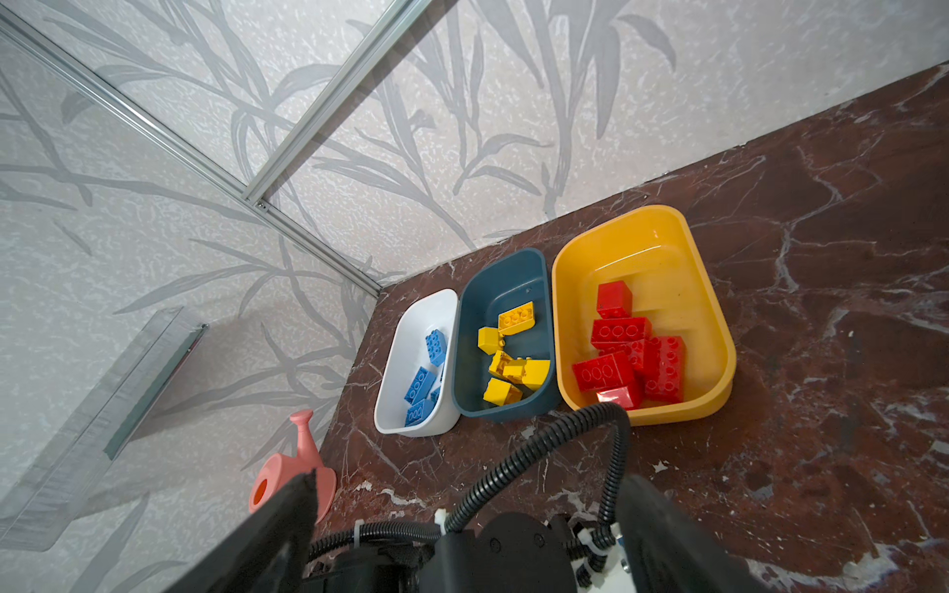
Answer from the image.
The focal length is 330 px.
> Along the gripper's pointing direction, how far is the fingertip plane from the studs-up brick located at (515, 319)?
Around 15.7 in forward.
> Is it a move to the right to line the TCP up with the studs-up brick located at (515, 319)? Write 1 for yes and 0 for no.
1
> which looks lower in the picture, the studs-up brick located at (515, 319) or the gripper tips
The gripper tips are lower in the picture.
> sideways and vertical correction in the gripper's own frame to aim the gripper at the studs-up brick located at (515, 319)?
Go 3.6 in right and 7.1 in down.
